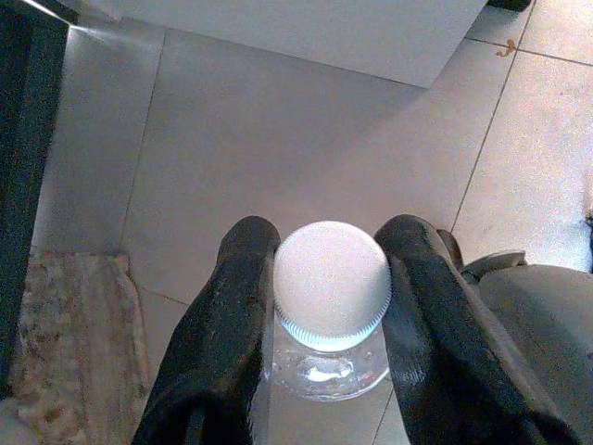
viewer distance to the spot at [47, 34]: 67 cm
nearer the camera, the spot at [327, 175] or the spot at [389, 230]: The spot at [389, 230]
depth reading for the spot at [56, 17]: 66 cm
